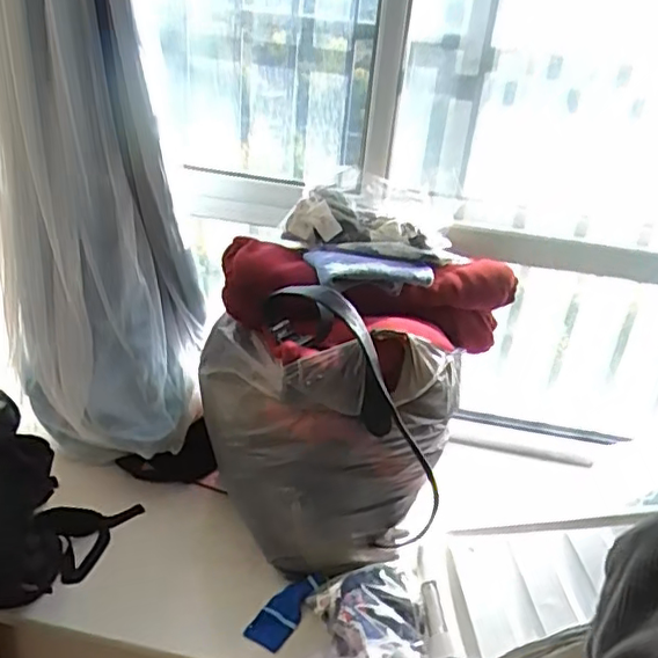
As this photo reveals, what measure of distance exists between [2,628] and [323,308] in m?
0.809

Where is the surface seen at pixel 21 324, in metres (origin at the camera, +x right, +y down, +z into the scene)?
(-0.713, -0.009, 1.592)

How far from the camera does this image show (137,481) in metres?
1.513

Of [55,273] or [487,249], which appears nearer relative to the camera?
[487,249]

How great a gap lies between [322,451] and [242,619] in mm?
341

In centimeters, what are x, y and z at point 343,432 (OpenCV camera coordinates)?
(2.4, 17.1, 113.2)

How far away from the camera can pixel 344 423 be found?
44.33 inches

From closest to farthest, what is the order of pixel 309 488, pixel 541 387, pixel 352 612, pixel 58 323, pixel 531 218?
pixel 352 612
pixel 309 488
pixel 531 218
pixel 58 323
pixel 541 387

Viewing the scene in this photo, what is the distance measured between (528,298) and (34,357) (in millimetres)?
1143

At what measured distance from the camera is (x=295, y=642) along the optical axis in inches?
45.94

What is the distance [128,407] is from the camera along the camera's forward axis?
1413mm

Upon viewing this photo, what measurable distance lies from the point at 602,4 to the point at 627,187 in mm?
334

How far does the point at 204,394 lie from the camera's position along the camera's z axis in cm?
136.8

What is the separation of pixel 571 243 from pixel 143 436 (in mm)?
953

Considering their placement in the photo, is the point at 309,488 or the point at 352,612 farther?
the point at 309,488

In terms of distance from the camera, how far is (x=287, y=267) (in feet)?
4.096

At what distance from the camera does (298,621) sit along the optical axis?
47.22 inches

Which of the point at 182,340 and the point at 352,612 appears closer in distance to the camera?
the point at 352,612

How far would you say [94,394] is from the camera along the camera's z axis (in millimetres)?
1452

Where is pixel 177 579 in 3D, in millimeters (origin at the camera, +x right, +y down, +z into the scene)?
(-288, 477, 1308)

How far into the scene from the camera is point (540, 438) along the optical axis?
5.380ft

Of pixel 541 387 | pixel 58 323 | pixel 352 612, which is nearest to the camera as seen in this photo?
pixel 352 612

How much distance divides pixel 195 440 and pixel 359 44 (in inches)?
35.82
